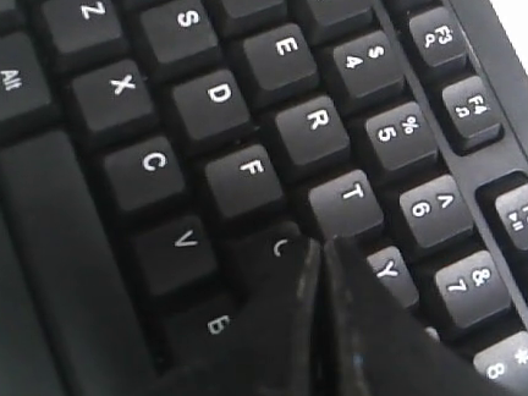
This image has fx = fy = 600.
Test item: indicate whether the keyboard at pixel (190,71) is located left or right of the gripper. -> left
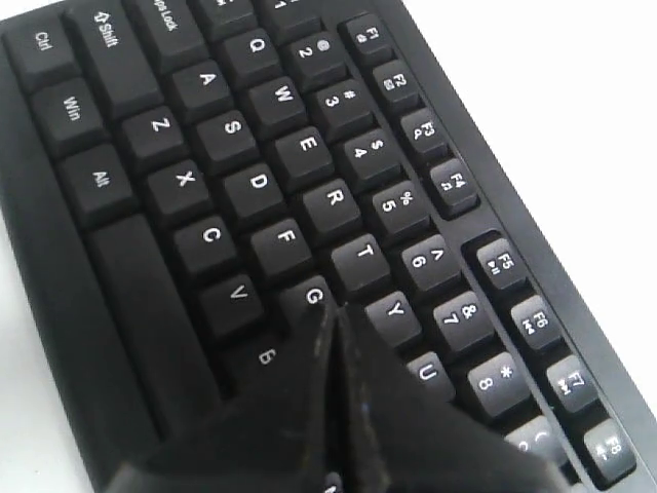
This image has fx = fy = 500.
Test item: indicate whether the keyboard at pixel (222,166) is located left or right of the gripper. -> left
